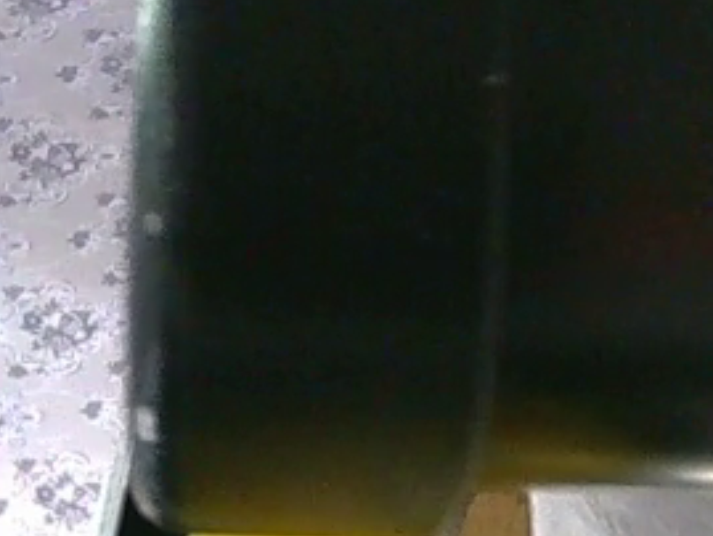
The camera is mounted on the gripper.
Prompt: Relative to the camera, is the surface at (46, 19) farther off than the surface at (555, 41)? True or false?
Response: true

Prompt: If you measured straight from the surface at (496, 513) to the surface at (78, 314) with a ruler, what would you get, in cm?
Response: around 61.7 centimeters

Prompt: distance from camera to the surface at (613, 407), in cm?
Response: around 6.3 centimeters

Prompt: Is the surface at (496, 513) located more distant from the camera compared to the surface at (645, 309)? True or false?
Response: true

